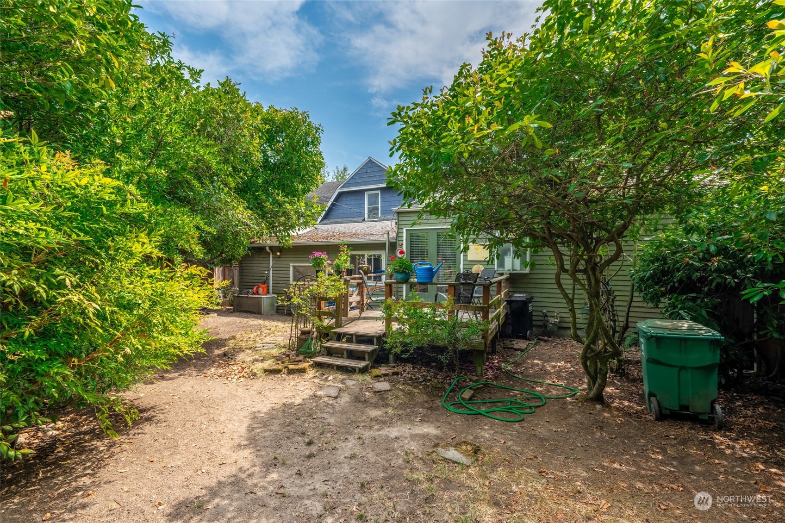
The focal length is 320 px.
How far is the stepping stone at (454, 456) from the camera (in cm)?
300.0
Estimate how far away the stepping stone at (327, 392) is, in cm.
455.5
